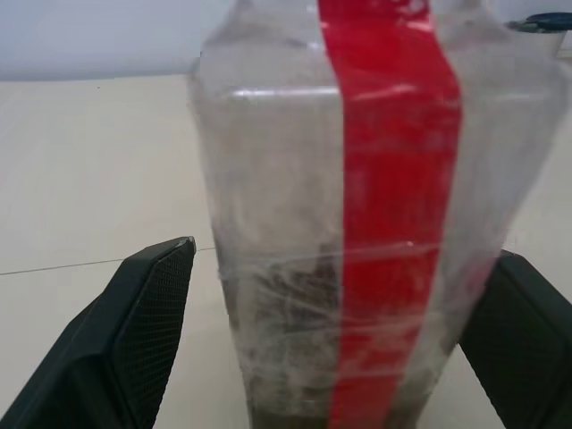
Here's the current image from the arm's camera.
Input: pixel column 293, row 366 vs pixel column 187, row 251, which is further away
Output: Pixel column 187, row 251
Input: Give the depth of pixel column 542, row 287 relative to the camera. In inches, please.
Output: 2.6 inches
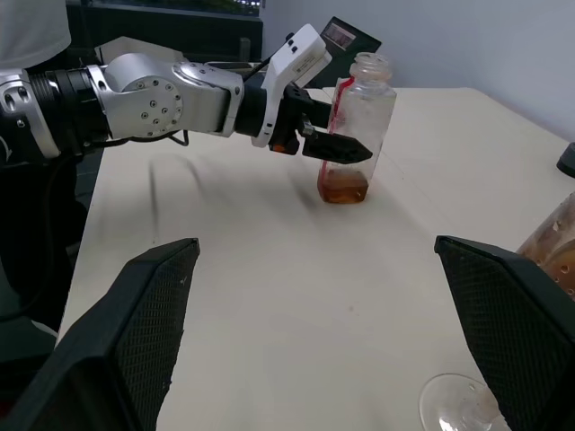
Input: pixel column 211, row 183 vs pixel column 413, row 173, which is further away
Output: Pixel column 413, row 173
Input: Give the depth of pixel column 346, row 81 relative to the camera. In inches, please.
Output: 14.1 inches
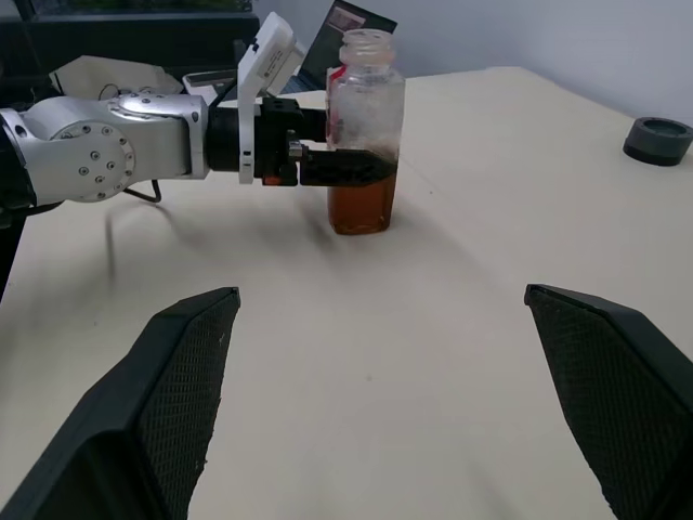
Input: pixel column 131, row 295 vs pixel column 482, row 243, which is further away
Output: Pixel column 482, row 243
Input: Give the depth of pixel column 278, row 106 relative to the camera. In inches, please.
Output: 13.3 inches
